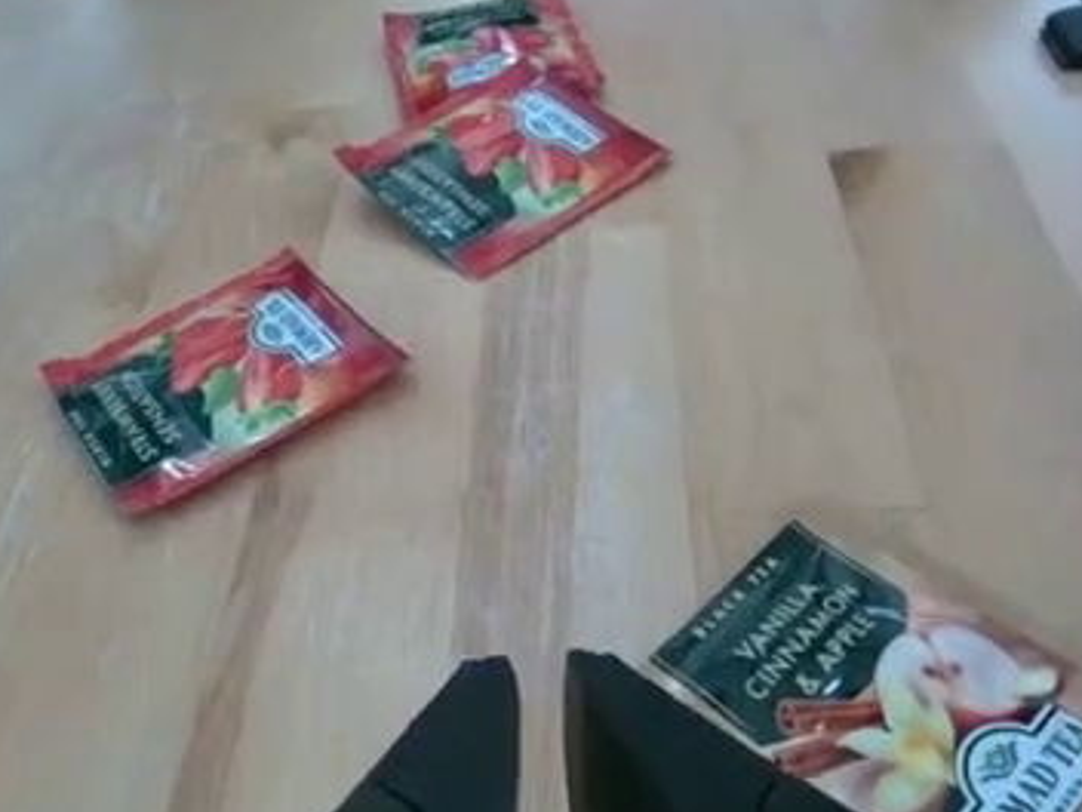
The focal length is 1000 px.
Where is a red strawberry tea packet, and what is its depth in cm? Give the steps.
Location: (219, 376)
Endpoints: (83, 447), (343, 302)
Size in the image = sqrt((343 - 83)**2 + (447 - 302)**2) = 298 px
Physical size ~ 7.3 cm
Distance from the camera = focal length * physical size / size in the image = 1000 * 7.3 / 298 = 24.5 cm
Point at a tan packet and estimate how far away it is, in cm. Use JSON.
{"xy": [1003, 752], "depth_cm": 15.8}
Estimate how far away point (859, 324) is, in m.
0.233
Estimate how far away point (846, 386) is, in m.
0.222
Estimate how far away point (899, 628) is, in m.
0.176
